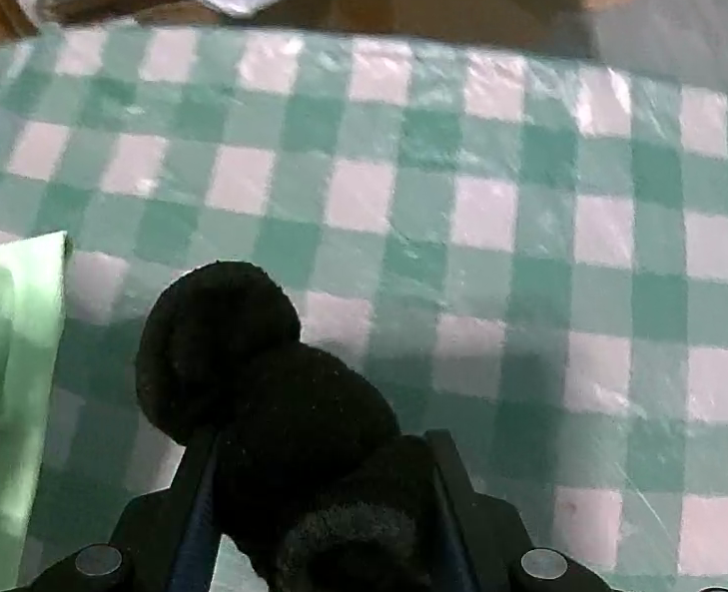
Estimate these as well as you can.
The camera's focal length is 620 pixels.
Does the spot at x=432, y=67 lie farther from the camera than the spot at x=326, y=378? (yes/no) Yes.
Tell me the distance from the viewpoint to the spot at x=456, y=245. Approx. 285mm.
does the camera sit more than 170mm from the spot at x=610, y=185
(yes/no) Yes.
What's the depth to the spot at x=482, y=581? Approx. 75mm.
